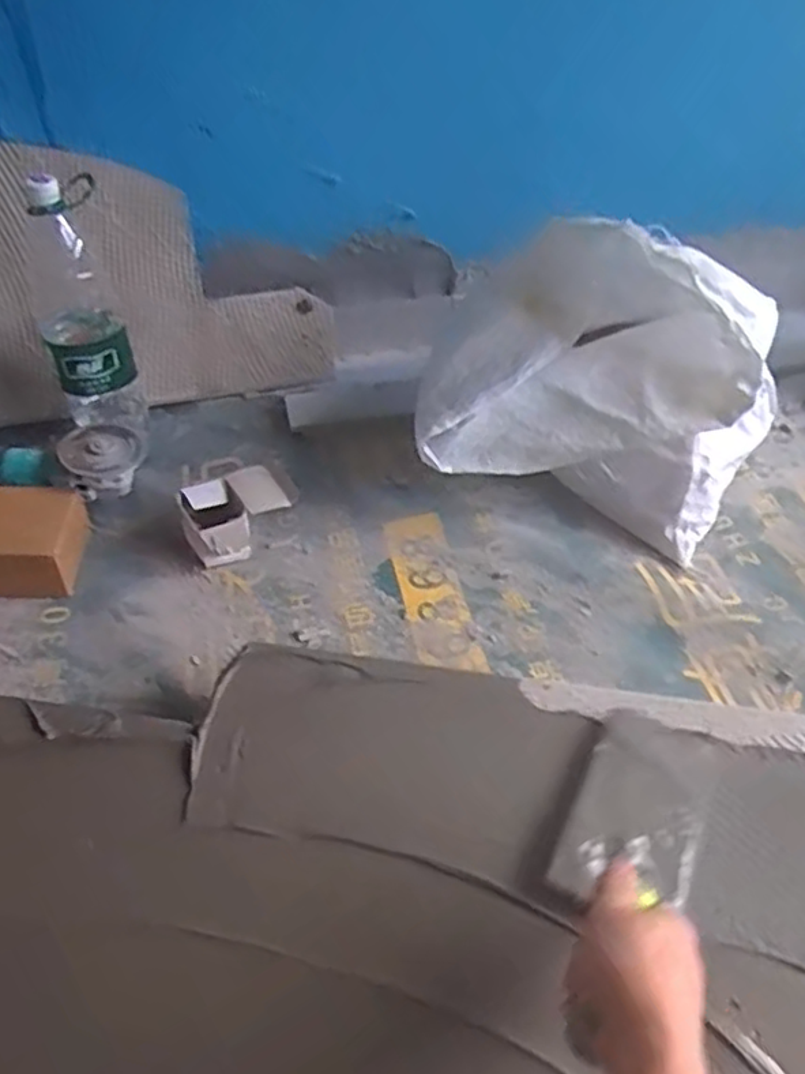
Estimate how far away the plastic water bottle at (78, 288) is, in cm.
97.6
